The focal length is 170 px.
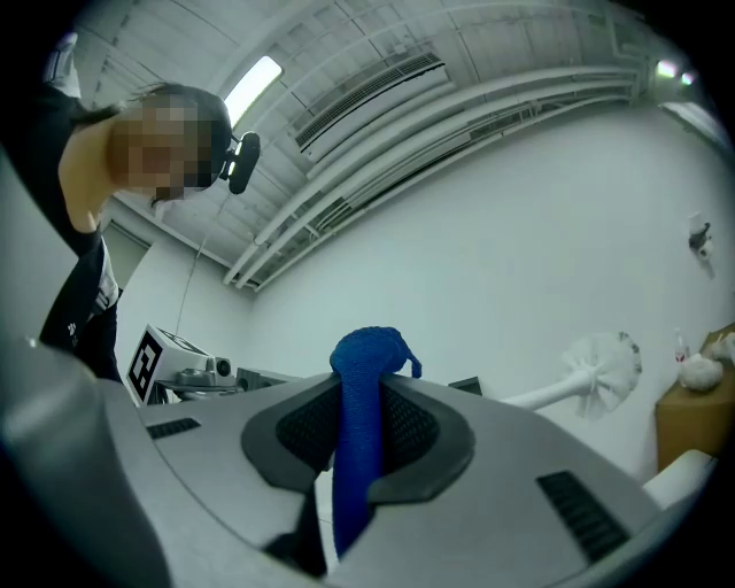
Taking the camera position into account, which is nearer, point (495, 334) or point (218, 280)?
point (495, 334)

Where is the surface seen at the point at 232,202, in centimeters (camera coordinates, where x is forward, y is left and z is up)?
(152.6, 145.0, 94.7)

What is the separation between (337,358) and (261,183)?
2.023 m

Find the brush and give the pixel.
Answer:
(596, 371)

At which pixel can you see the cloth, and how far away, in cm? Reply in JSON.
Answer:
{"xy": [365, 369], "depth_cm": 9.6}

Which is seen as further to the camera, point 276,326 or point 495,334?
point 276,326

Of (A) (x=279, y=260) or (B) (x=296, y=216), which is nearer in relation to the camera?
(B) (x=296, y=216)

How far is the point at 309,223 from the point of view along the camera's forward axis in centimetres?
159.2

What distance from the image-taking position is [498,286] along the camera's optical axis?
679mm

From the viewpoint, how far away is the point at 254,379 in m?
0.116

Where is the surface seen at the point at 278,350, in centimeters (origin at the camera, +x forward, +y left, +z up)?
(141.7, 76.9, -56.1)

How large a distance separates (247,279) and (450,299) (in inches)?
90.48

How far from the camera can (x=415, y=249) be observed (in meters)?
1.052

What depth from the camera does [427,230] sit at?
1060 millimetres

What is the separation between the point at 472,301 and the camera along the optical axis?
2.388 feet

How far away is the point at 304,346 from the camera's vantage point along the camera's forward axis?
1.240 m

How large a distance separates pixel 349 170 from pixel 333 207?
0.388 metres

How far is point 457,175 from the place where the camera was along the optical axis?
1114mm

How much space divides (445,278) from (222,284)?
258.6 cm
